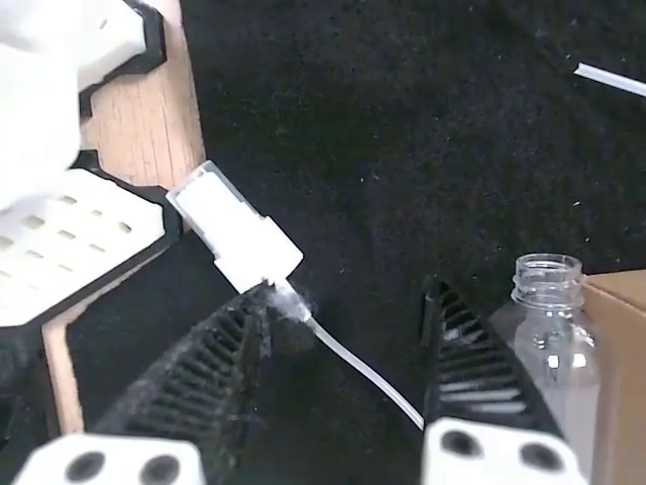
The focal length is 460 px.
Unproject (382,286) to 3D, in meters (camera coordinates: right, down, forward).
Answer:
(0.024, 0.018, 0.166)

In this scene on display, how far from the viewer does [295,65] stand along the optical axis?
0.15m

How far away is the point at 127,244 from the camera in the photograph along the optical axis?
0.14 m

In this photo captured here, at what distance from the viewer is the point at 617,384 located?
0.14 m

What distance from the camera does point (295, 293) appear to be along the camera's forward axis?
15.9 centimetres

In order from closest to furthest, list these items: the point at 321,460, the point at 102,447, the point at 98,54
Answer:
1. the point at 102,447
2. the point at 98,54
3. the point at 321,460

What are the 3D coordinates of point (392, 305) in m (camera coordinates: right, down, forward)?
(0.028, 0.025, 0.168)

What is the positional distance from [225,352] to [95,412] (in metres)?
0.10

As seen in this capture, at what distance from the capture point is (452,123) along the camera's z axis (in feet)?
0.51

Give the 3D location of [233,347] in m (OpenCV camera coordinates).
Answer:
(-0.020, 0.026, 0.108)

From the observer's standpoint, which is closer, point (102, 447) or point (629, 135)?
point (102, 447)

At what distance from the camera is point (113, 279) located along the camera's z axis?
0.16 meters

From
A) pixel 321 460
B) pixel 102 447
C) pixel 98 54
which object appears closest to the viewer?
pixel 102 447

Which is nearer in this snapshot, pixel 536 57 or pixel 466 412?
pixel 466 412

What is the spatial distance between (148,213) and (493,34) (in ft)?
0.41

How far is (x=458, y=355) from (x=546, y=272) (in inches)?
2.37

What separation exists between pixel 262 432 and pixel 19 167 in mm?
124

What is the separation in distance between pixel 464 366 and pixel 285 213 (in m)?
0.08

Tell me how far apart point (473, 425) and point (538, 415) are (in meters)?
0.01

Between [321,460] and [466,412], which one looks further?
[321,460]

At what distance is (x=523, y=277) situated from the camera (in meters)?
0.15

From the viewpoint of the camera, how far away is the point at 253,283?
147 mm

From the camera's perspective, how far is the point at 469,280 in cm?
16.8
